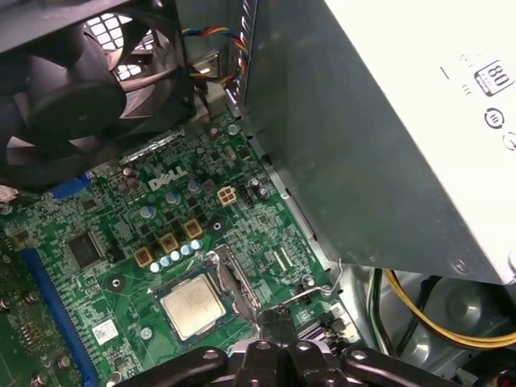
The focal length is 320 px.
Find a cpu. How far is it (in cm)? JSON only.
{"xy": [193, 307], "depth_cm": 20.5}
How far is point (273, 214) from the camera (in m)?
0.227
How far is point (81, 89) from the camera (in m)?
0.115
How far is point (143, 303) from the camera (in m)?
0.208
